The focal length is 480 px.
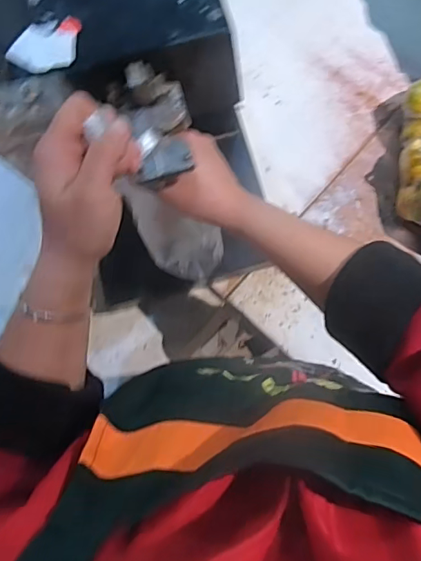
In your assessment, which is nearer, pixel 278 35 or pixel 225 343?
pixel 278 35

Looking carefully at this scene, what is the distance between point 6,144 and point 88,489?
0.803ft

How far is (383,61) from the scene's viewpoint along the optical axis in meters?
0.711

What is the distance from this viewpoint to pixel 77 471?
1.018 feet

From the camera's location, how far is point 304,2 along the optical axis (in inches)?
29.47

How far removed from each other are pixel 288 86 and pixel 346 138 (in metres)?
0.129

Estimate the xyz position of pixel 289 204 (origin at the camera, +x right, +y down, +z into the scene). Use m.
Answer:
(0.124, -0.120, 0.712)

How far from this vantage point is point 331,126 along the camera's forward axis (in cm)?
71.5

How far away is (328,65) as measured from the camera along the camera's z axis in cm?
72.6

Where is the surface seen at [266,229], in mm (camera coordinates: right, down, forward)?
(51, -47, 413)

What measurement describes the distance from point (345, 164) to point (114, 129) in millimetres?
489

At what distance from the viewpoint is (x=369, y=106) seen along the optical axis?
2.333 feet

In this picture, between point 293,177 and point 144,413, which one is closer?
point 144,413

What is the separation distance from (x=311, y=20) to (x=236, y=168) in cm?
31.0

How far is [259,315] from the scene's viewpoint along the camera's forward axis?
0.699m

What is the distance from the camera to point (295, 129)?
72.4cm

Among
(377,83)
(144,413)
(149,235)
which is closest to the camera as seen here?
(144,413)

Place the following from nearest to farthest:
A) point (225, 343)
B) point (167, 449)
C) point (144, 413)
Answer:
point (167, 449) → point (144, 413) → point (225, 343)

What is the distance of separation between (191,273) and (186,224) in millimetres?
74

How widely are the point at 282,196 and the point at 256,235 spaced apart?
12.57 inches

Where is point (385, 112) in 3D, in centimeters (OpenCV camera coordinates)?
(28.2, -27.1, 70.6)

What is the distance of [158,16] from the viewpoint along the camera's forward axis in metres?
0.361

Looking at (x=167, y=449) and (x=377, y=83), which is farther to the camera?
(x=377, y=83)
